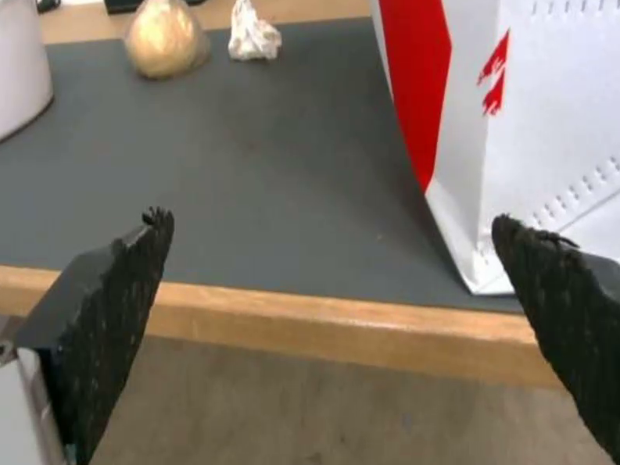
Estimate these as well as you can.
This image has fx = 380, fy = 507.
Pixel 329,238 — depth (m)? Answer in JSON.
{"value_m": 0.231}
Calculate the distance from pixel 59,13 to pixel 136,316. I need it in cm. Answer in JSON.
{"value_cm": 89.1}
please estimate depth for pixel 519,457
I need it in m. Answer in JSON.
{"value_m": 0.872}
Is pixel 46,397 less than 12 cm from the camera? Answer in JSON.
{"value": true}
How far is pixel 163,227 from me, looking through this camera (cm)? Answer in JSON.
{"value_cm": 11.5}
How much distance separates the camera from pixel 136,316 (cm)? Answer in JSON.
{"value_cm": 9.8}
